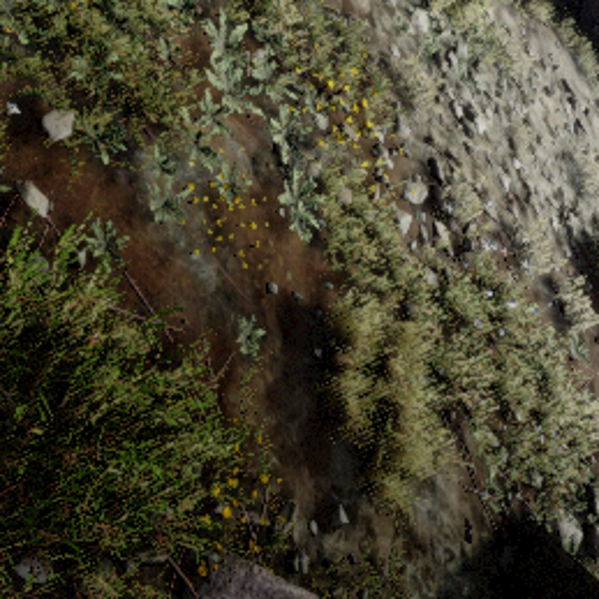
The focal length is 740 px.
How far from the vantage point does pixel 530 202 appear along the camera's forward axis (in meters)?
6.26

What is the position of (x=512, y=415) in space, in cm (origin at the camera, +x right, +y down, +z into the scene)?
(132, 67, 501)

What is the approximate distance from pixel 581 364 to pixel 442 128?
208 cm

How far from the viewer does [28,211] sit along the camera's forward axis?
9.26 ft

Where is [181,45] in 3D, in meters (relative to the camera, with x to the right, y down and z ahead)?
(-0.63, -1.37, 3.74)

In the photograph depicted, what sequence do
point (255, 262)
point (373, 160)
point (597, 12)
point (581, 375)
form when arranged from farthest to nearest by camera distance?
1. point (597, 12)
2. point (581, 375)
3. point (373, 160)
4. point (255, 262)

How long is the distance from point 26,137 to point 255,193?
4.25 ft

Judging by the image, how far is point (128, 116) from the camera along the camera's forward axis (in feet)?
10.9

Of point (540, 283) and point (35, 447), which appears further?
point (540, 283)

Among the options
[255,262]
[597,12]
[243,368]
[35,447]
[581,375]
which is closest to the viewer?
[35,447]

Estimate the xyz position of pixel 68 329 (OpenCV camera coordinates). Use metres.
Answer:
(-0.87, 0.09, 2.75)

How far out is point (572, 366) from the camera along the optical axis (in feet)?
18.4

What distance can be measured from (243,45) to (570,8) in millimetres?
6764

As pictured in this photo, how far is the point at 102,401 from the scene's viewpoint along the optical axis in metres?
2.63

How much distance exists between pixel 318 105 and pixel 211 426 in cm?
218

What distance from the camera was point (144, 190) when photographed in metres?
3.29

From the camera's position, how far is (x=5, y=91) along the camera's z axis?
113 inches

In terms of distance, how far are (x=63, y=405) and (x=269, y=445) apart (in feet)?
3.56

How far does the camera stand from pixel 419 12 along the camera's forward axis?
5902 mm

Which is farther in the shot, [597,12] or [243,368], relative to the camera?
[597,12]

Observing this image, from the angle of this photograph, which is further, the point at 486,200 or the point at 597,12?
the point at 597,12

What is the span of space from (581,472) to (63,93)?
424cm

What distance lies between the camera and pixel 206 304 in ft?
11.1
